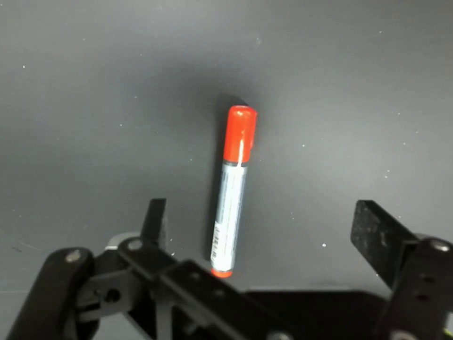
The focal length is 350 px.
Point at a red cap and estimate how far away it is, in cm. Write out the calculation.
Pixel: (243, 114)
Edge pixels: (236, 162), (244, 106)
Span in pixels = sqrt((244 - 236)^2 + (162 - 106)^2) = 57 px
Real span: about 3.9 cm
Distance = focal length * real span / span in pixels = 350 * 3.9 / 57 = 23.9 cm
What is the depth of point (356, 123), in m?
0.247
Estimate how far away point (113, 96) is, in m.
0.237
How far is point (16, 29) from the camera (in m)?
0.221
